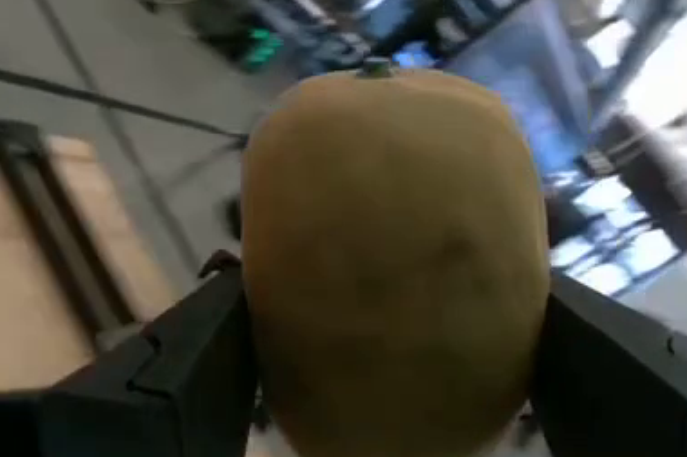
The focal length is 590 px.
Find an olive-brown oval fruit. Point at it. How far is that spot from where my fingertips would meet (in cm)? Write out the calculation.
Where the fingertips would meet: pixel (385, 277), depth ≈ 11.0 cm
Olive-brown oval fruit: pixel (395, 261), depth ≈ 8.2 cm
Forward = object depth − fingertip depth = 8.2 − 11.0 = -2.8 cm
Right of the fingertips ≈ -0.1 cm
Down from the fingertips ≈ -0.7 cm
Straight-line distance = √(forward² + right² + down²) = √((-2.8)² + (-0.1)² + (-0.7)²) = 2.9 cm
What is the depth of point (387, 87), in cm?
8.7
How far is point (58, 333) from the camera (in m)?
0.601
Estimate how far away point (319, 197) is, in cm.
8.2
